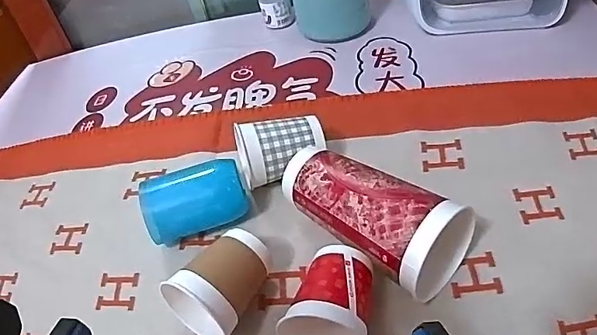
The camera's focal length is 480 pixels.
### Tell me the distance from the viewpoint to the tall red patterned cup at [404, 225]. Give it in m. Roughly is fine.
0.36

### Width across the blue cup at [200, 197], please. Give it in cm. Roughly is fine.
7

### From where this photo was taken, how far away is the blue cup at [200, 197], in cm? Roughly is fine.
48

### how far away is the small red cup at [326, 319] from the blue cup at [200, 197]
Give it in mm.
195

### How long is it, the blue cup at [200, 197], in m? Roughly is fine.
0.11

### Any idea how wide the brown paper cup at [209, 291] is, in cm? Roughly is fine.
6

